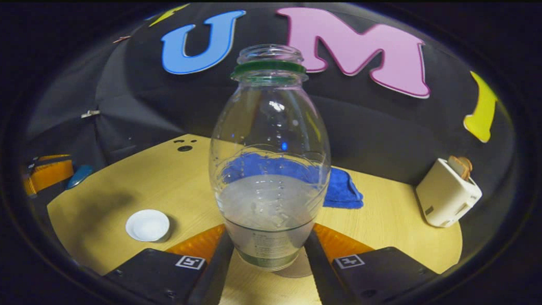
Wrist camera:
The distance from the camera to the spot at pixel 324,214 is 28.5 cm.
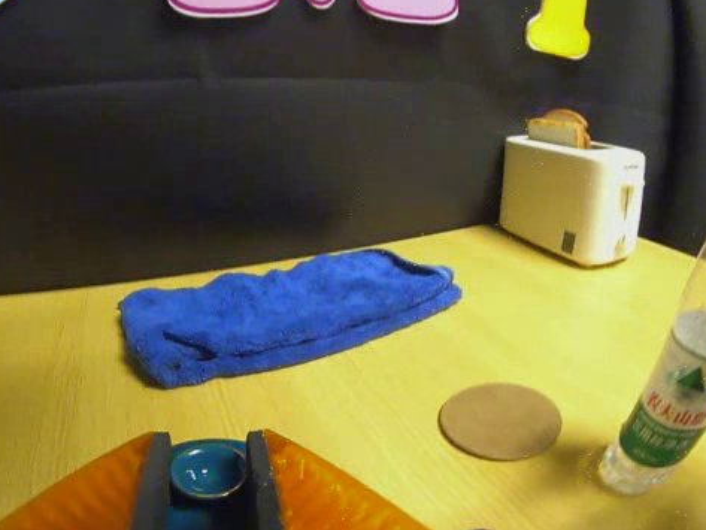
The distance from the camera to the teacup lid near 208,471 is 12.4 cm.
